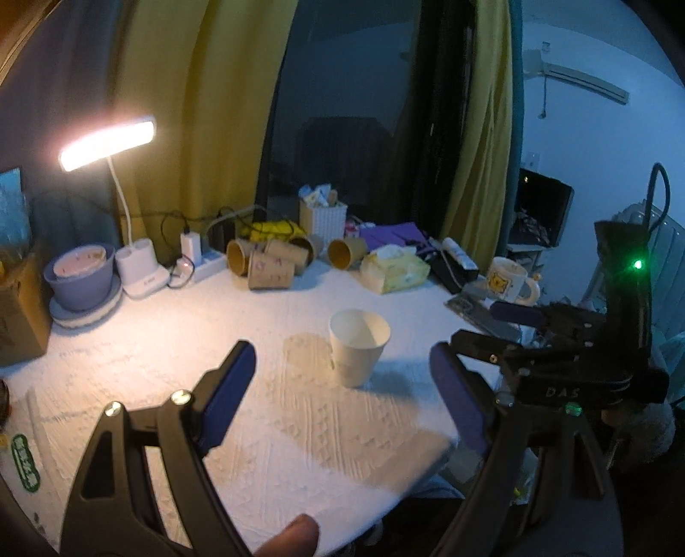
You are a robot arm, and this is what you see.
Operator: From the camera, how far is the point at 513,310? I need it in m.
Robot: 0.204 metres
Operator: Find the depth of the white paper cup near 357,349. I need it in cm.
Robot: 26.6 centimetres
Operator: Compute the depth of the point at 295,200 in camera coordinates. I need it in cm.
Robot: 75.8 centimetres
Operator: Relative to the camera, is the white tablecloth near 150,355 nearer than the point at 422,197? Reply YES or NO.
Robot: YES
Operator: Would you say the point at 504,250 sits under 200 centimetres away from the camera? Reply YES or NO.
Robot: YES
